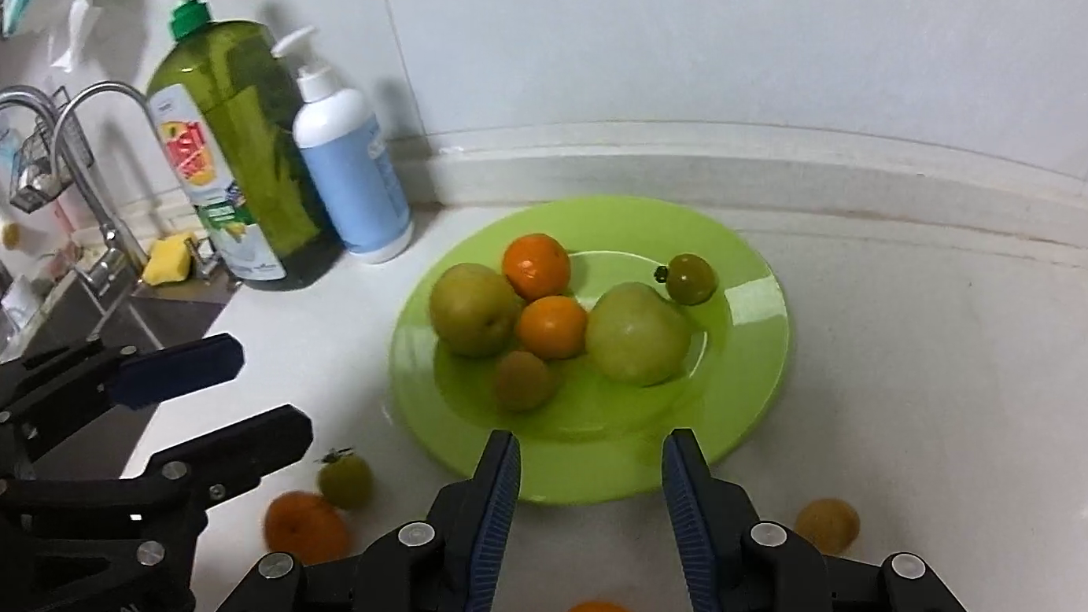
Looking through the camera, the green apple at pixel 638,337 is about 0.217 meters away.
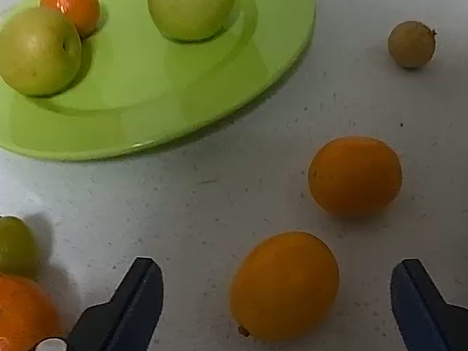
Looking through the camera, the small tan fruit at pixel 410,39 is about 0.211 meters away.
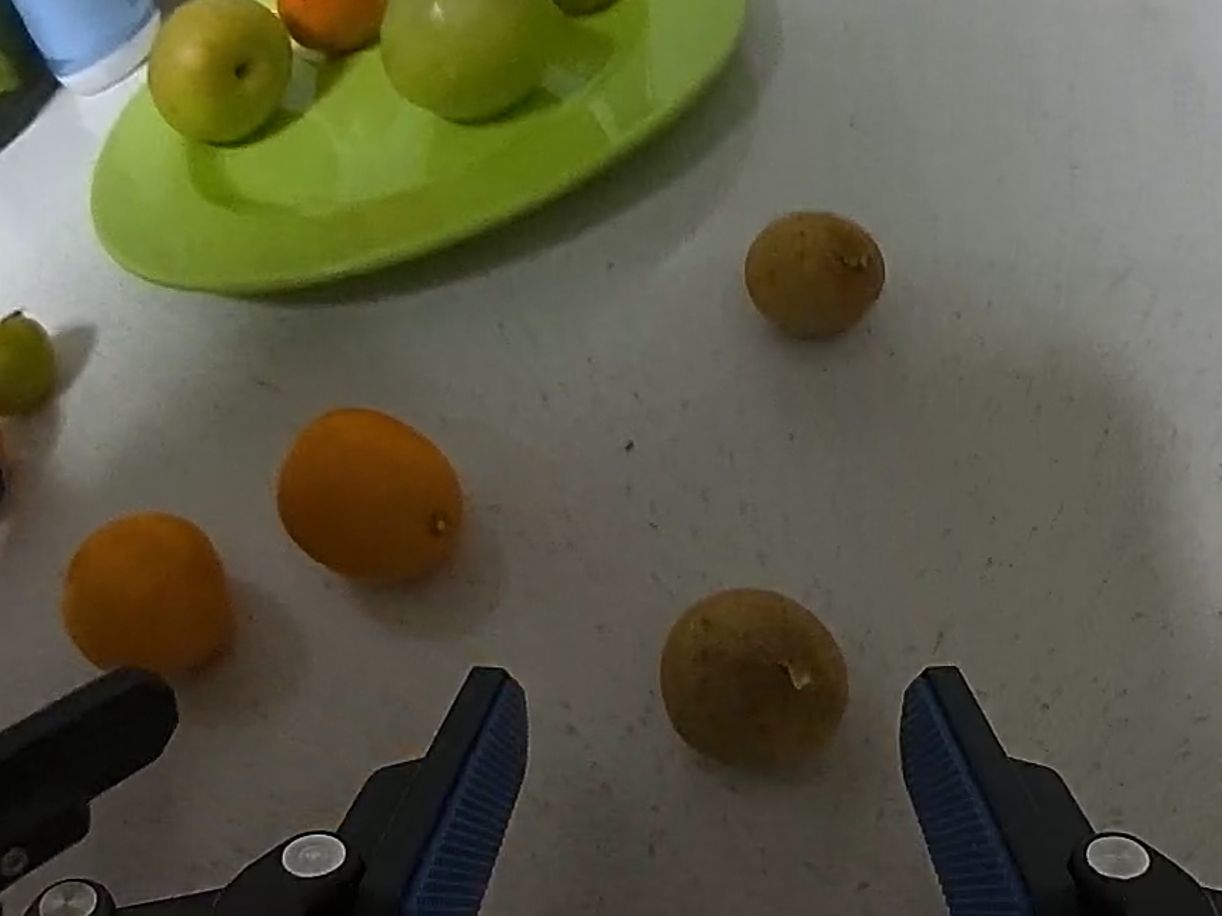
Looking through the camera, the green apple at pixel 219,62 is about 0.218 meters away.
